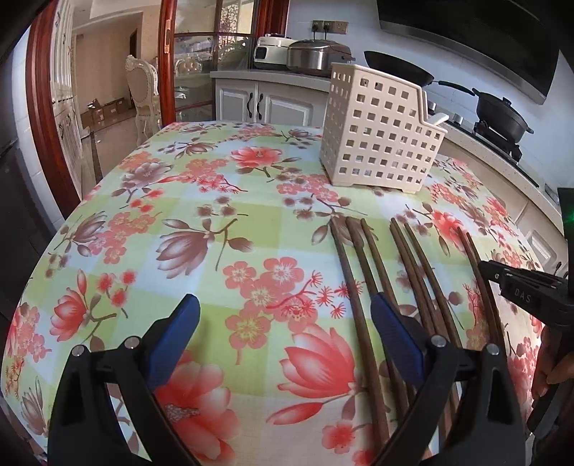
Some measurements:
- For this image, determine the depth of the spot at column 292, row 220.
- It's about 21.3 cm away.
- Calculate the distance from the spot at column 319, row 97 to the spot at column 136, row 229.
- Roughly 75.5 cm in a straight line.
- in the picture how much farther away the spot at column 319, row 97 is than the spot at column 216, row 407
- Looks like 59.1 cm.
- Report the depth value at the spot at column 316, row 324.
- Close to 14.1 cm.
